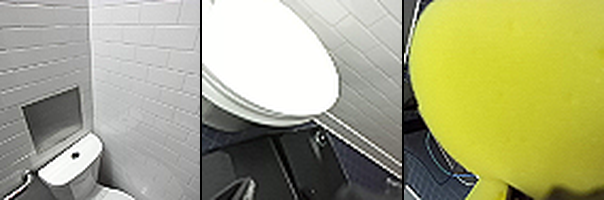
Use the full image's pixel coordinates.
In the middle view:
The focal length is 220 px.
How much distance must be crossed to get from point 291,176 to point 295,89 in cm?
34.2

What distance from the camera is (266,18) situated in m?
0.614

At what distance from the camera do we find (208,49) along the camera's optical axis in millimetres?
478

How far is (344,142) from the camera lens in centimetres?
137.9

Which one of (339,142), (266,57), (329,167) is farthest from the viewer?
(339,142)

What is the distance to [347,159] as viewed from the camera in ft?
4.414

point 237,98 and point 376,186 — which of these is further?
point 376,186

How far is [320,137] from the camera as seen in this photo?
87.3cm

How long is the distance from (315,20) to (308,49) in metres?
0.127

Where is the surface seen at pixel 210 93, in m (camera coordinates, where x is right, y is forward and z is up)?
(-0.208, 0.478, 0.014)

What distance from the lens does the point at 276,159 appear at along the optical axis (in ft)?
2.522

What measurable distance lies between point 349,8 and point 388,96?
1.417 ft

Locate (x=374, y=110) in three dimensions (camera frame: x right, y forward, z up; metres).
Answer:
(0.329, 1.056, -0.052)

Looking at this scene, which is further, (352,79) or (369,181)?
(369,181)

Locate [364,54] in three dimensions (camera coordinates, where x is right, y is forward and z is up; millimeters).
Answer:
(216, 802, 159)

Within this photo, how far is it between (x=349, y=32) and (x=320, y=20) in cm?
10.4

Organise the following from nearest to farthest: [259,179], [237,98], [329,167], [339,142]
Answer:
[237,98] < [259,179] < [329,167] < [339,142]

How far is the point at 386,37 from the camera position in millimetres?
724

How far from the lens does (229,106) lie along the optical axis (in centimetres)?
48.2

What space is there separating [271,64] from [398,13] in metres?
0.389

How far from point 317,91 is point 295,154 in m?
0.272

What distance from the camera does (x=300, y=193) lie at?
2.434ft

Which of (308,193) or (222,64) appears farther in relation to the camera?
(308,193)
